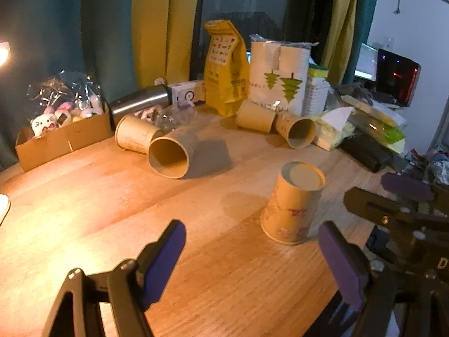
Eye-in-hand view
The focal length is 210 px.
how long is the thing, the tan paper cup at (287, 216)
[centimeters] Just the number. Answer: 10.4
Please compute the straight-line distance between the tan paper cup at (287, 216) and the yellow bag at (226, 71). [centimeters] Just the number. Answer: 41.2
